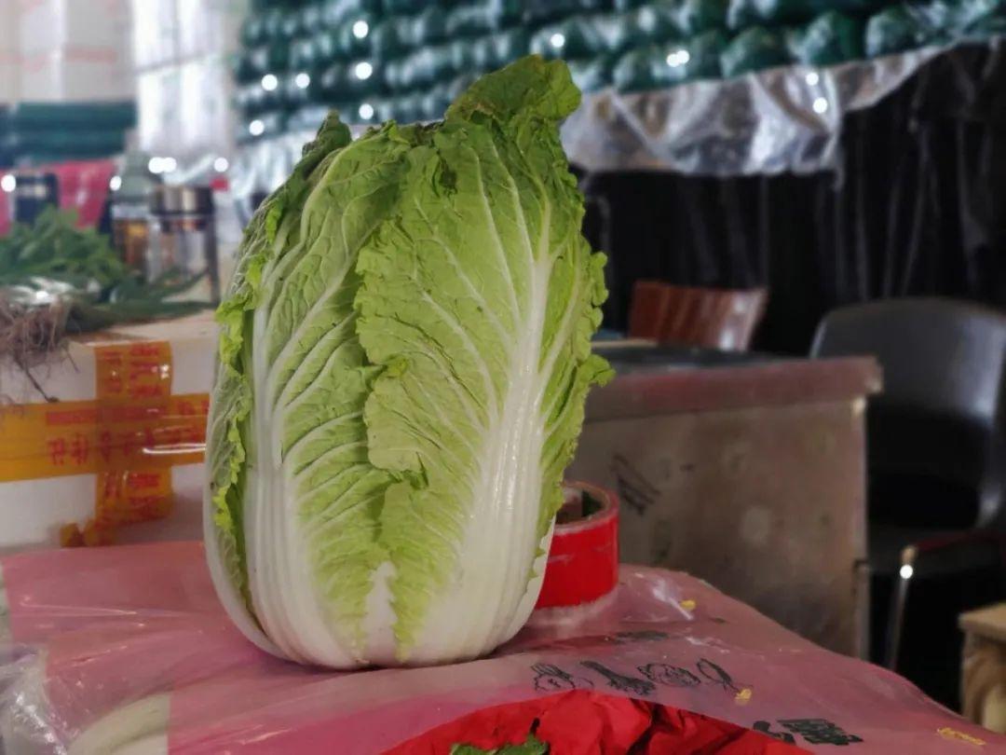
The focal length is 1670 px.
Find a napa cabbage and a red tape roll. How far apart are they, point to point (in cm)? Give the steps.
Napa cabbage: pixel (406, 385), depth: about 86.9 cm
Red tape roll: pixel (582, 553), depth: about 93.7 cm
Gap in the image plane: about 13.4 cm
Depth gap = 93.7 - 86.9 = 6.8 cm
Total distance = sqrt(gap in the image plane^2 + depth gap^2) = sqrt(13.4^2 + 6.8^2) = 15.0 cm
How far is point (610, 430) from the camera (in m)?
1.146
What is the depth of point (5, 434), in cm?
99.5
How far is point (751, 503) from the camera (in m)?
1.187
